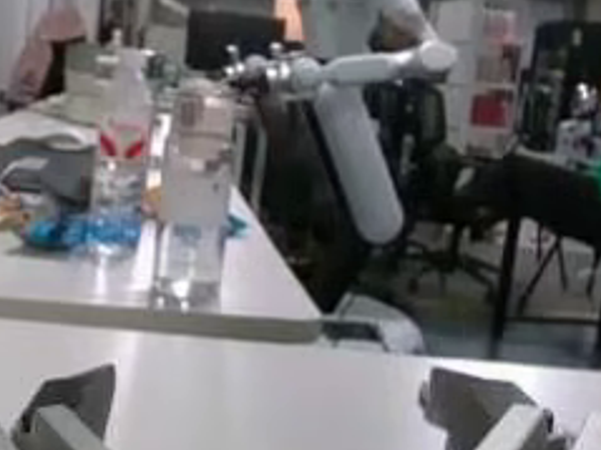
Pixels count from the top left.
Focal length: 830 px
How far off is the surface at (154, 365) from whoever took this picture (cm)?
About 59.9 cm
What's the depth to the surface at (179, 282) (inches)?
About 30.2 in
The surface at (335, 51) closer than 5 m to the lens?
Yep
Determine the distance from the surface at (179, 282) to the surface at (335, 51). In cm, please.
About 152.7 cm
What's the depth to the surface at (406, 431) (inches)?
About 21.8 in
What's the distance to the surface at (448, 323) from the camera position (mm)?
About 3254 mm
